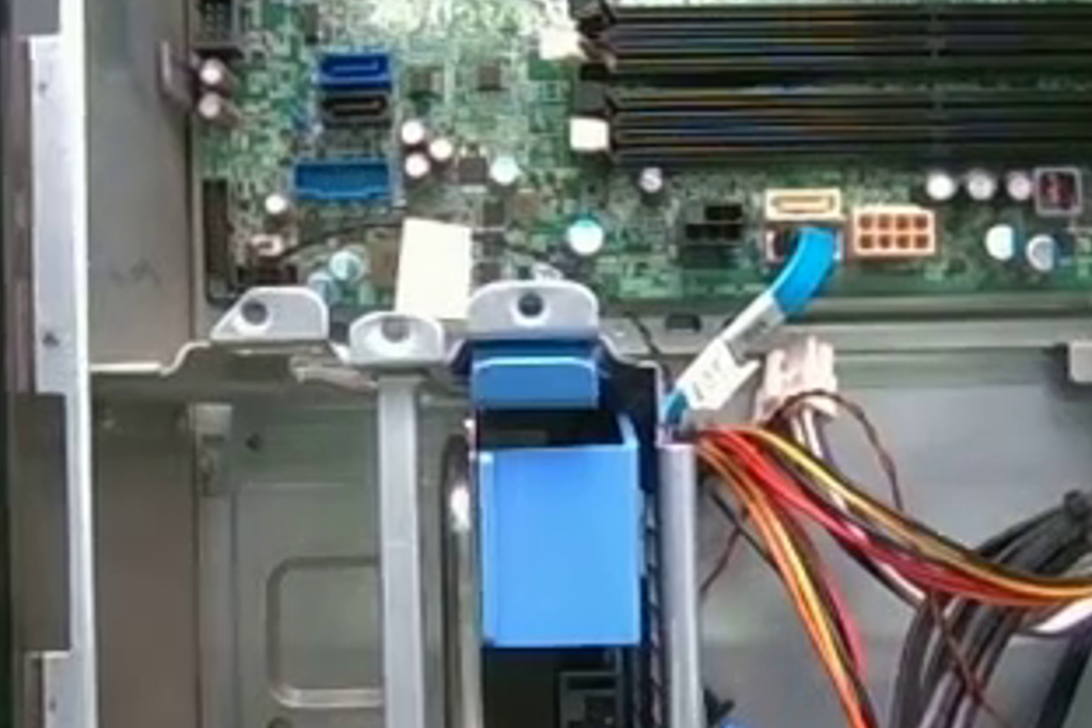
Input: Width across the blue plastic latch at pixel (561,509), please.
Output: about 2.2 cm
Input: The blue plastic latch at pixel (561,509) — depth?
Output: about 18.4 cm
